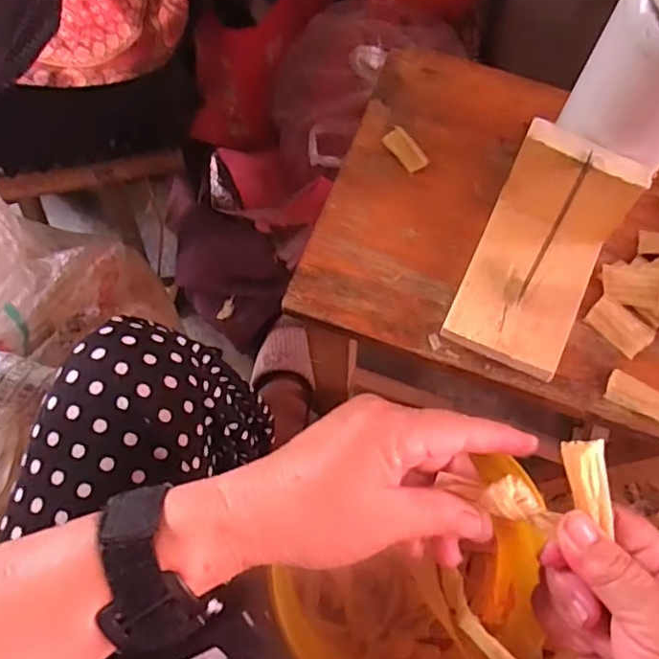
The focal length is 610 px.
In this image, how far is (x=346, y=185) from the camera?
43.8 centimetres

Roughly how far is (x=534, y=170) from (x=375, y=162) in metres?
0.117

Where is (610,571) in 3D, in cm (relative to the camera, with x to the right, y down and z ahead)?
(12.0, 10.3, 25.0)

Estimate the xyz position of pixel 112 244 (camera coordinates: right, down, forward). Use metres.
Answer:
(-0.215, -0.084, 0.621)

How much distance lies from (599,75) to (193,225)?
556mm

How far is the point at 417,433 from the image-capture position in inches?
10.45

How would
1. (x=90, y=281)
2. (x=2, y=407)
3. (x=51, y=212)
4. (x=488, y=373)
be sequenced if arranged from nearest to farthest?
(x=488, y=373), (x=2, y=407), (x=90, y=281), (x=51, y=212)

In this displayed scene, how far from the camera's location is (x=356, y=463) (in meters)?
0.255

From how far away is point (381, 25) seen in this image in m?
0.609

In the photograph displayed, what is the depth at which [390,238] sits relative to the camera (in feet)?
1.387

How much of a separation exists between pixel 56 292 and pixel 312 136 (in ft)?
1.011

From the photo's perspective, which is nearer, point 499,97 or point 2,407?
point 499,97

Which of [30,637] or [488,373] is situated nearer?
[30,637]

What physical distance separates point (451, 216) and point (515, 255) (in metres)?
0.056

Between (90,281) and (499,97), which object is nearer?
(499,97)

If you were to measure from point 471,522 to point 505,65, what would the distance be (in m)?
0.612

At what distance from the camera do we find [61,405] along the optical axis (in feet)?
1.140

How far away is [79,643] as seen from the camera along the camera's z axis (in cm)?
25.3

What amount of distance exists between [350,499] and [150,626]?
9.7 centimetres

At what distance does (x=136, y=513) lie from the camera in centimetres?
25.5

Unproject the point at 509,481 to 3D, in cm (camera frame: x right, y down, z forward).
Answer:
(8.3, 7.0, 27.3)

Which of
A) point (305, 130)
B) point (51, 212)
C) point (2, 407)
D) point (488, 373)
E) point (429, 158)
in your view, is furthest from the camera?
point (51, 212)

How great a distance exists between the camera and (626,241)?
42.1cm
